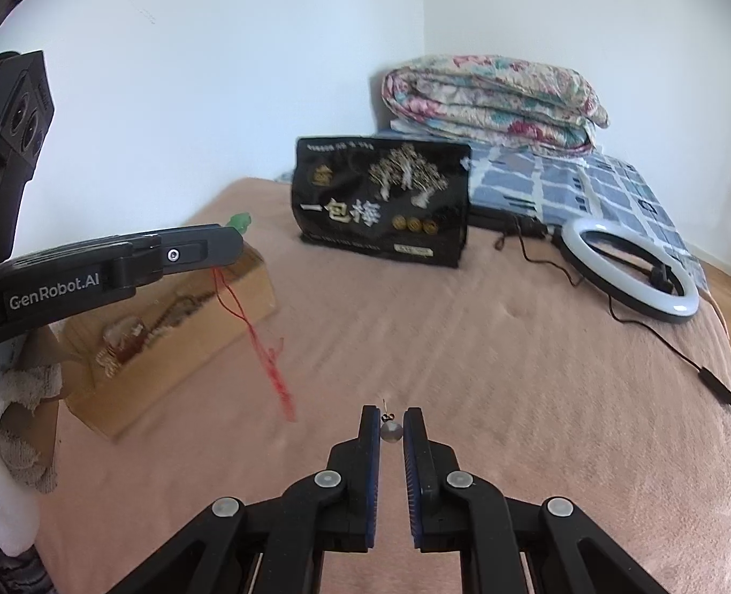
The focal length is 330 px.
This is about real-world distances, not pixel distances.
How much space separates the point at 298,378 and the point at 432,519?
9.37 inches

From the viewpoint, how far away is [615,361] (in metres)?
0.27

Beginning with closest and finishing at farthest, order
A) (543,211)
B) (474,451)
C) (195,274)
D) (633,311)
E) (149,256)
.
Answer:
(149,256)
(474,451)
(633,311)
(195,274)
(543,211)

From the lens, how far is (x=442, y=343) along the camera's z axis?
0.31m

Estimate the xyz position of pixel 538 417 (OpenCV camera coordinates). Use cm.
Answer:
(14.4, 9.9, 23.4)

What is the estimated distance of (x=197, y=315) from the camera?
0.904ft

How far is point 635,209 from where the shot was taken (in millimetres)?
623

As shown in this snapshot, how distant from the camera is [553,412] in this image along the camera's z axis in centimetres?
23.6

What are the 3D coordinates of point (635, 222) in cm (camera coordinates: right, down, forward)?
(61.7, -19.2, 56.1)

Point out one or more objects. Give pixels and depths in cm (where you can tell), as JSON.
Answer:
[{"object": "small grey pearl earring", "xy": [391, 431], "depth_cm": 12.0}, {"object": "box", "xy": [169, 353], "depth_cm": 26.5}, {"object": "red cord", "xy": [278, 382]}]

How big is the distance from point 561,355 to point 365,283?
0.761 feet

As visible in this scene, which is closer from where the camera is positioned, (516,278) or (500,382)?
(500,382)

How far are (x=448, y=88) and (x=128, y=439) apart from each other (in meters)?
1.17

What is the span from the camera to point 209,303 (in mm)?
281

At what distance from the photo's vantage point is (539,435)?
0.22 m

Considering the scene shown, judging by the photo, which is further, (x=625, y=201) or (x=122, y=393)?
(x=625, y=201)

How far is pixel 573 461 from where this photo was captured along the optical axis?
19.9 cm

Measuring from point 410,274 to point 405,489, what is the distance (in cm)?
25.4
